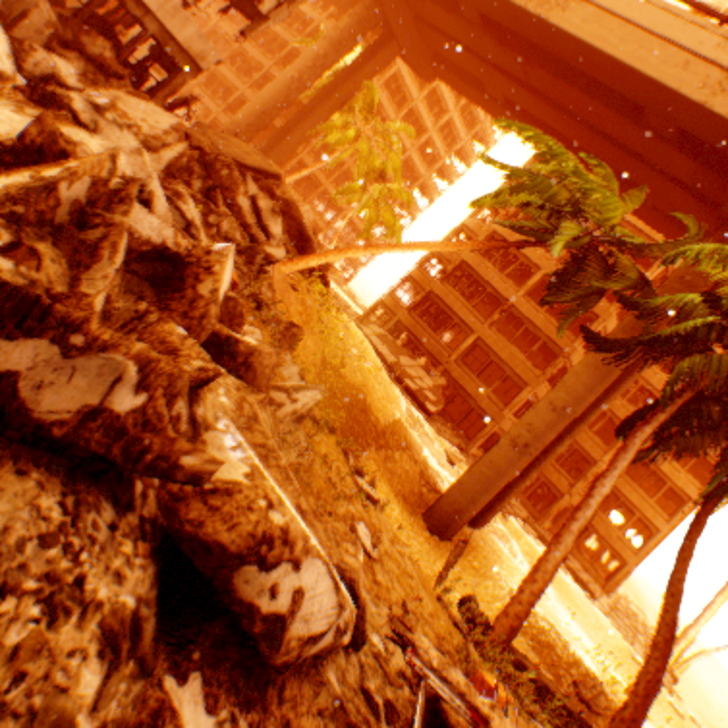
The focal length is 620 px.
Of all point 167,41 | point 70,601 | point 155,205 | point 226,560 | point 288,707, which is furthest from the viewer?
point 167,41

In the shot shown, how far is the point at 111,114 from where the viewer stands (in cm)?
668

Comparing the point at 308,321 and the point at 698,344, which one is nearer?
the point at 698,344

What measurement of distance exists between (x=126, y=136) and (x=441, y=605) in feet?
24.8

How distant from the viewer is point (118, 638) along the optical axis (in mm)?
3316

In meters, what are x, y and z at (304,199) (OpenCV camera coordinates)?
(-5.66, -15.93, 57.88)

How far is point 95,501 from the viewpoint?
3323mm

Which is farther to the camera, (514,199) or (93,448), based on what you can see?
(514,199)

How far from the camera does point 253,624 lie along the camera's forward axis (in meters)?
3.85

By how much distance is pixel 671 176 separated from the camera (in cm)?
2631

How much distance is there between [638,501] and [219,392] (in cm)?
4275

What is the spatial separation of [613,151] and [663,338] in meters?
16.4

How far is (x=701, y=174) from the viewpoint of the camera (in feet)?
78.0

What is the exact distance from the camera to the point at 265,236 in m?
15.4

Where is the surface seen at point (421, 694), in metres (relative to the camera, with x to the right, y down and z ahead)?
(0.46, 2.48, 5.13)

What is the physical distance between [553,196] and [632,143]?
13.3 meters

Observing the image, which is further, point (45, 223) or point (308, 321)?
point (308, 321)

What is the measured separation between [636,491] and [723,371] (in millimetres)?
33184

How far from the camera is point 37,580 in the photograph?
295 centimetres

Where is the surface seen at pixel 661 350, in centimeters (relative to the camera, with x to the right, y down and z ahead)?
(764, -41, 1551)

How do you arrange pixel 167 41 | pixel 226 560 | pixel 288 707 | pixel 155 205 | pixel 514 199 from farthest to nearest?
pixel 514 199
pixel 167 41
pixel 155 205
pixel 288 707
pixel 226 560

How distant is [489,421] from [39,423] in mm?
36241

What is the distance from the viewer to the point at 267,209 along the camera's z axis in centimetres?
1578
